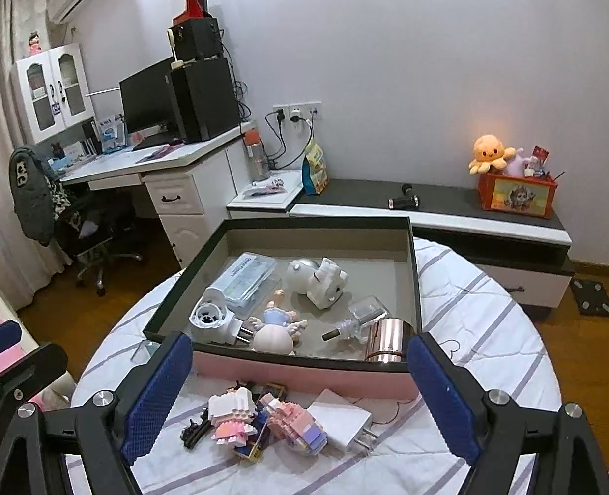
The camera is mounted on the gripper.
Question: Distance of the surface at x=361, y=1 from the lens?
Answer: approx. 943 millimetres

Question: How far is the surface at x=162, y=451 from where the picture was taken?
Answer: approx. 217 millimetres

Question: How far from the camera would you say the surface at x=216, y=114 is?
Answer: approx. 1246 millimetres

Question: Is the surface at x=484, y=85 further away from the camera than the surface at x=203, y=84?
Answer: no

